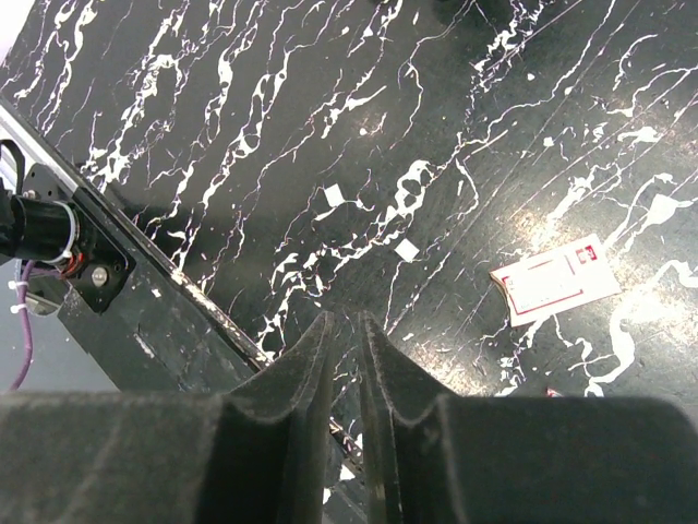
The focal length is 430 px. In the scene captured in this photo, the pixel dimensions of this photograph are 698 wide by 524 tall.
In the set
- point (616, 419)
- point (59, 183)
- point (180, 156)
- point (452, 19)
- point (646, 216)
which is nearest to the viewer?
point (616, 419)

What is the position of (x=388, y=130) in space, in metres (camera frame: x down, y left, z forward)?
(-0.105, -0.030, 0.332)

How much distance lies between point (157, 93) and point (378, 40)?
9.23 inches

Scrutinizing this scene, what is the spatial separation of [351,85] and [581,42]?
167mm

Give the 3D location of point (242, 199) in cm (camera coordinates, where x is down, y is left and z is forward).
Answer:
(-5.9, 9.5, 38.0)

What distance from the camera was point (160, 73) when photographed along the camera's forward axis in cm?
42.8

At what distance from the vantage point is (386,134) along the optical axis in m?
0.333

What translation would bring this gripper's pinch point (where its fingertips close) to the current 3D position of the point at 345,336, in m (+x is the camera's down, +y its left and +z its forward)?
(0.035, 0.002, 0.185)

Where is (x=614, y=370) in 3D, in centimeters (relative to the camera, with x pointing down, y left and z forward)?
(6.5, -16.5, 26.4)

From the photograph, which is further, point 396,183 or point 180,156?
point 180,156

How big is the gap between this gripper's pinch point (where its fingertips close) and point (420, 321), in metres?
0.173

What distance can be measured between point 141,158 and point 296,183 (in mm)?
185

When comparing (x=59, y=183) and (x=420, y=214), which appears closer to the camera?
(x=420, y=214)

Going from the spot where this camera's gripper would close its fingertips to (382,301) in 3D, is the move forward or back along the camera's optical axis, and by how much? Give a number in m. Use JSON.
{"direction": "forward", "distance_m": 0.176}

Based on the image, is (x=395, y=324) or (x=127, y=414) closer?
(x=127, y=414)

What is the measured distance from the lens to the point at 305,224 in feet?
1.162

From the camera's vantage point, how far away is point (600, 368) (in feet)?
0.878

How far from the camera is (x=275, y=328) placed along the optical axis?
1.175 feet

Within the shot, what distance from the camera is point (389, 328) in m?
0.321

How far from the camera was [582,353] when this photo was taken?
0.272 metres

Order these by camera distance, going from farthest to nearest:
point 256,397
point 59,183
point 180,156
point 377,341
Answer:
point 59,183, point 180,156, point 377,341, point 256,397

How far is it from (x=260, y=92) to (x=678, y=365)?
1.224 feet

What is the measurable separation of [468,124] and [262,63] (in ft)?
0.646

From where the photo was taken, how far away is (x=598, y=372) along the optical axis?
26.8 cm

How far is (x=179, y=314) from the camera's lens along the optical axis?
40.2 cm

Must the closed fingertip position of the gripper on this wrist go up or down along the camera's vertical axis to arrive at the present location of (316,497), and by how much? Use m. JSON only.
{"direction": "down", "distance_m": 0.029}

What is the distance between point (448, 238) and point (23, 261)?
48.0cm
